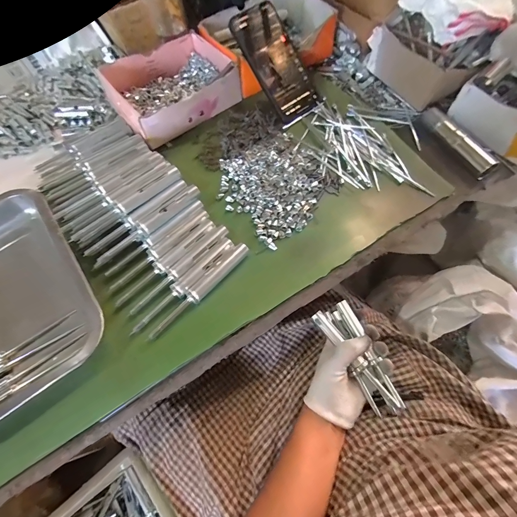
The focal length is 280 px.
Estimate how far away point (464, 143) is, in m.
0.38
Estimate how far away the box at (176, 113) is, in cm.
43.7
